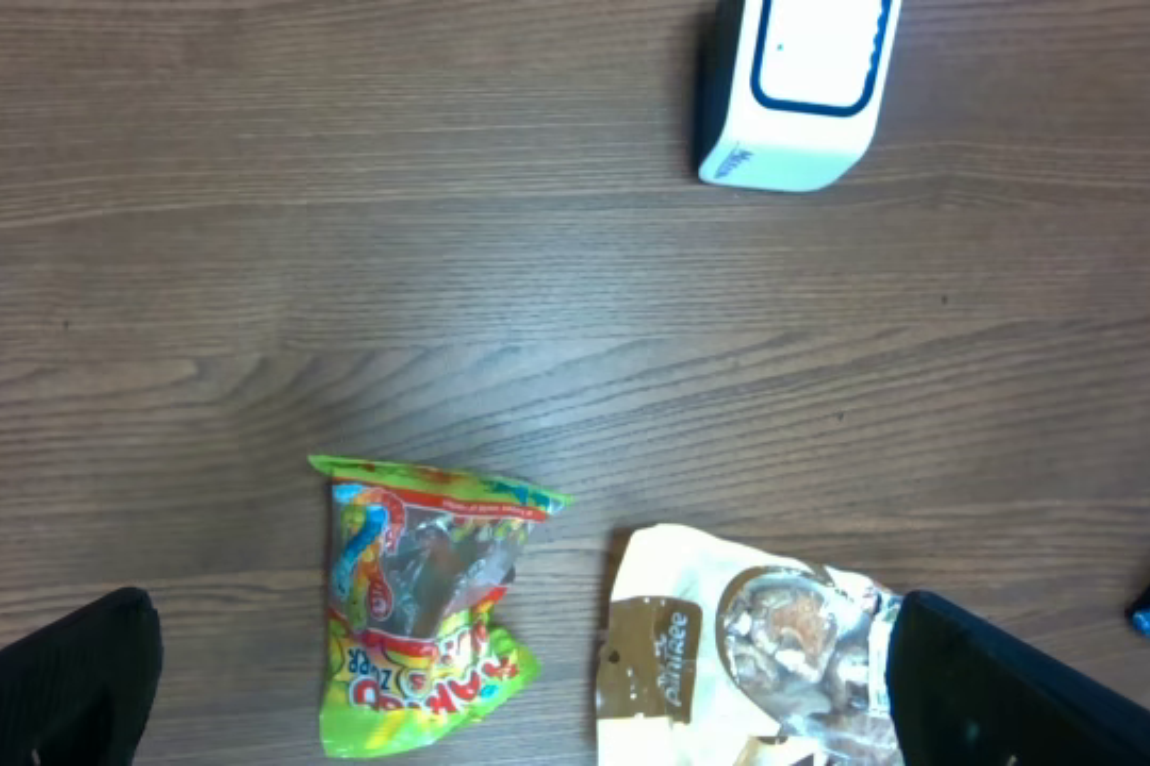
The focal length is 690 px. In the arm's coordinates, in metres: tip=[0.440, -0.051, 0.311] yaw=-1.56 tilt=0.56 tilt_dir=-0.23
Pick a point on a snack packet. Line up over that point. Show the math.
Snack packet: pixel (433, 524)
Going straight down, the gripper lands at: (434, 488)
Error right in the picture: about 0.000 m
Error up in the picture: about -0.018 m
Picture right, in the arm's axes = (cos(yaw), sin(yaw)) = (cos(-1.56), sin(-1.56)) = (0.011, -1.000)
Picture up, in the arm's axes = (-sin(yaw), cos(yaw)) = (1.000, 0.011)
Move = error right * picture right + error up * picture up = 0.000 * (0.011, -1.000) + (-0.018) * (1.000, 0.011) = (-0.018, 0.000) m
Target = tip + move = (0.440, -0.051) + (-0.018, 0.000) = (0.422, -0.051) m
Length of the move = sqrt((-0.018)^2 + 0.000^2) = 0.018 m
Lined up before the move (within 0.02 m)? 0.018 < 0.02, so yes
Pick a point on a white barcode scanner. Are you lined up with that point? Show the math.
White barcode scanner: pixel (797, 52)
Going straight down, the gripper lands at: (434, 488)
Error right in the picture: about 0.191 m
Error up in the picture: about 0.240 m
Picture right, in the arm's axes = (cos(yaw), sin(yaw)) = (cos(-1.56), sin(-1.56)) = (0.011, -1.000)
Picture up, in the arm's axes = (-sin(yaw), cos(yaw)) = (1.000, 0.011)
Move = error right * picture right + error up * picture up = 0.191 * (0.011, -1.000) + 0.240 * (1.000, 0.011) = (0.242, -0.188) m
Target = tip + move = (0.440, -0.051) + (0.242, -0.188) = (0.682, -0.239) m
Length of the move = sqrt(0.242^2 + (-0.188)^2) = 0.306 m
Lined up (within 0.02 m)? 0.306 >= 0.02, so no
